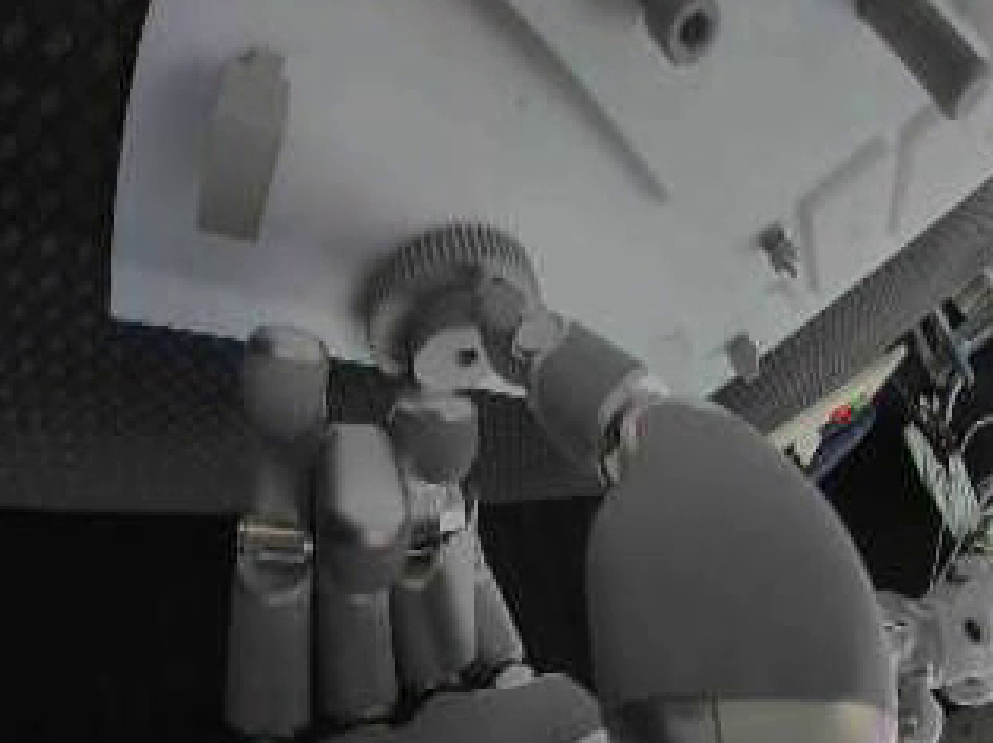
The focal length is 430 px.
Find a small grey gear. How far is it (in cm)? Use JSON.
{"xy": [450, 260], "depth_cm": 11.8}
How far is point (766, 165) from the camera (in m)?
0.138
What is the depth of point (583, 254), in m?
0.152
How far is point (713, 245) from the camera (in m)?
0.172
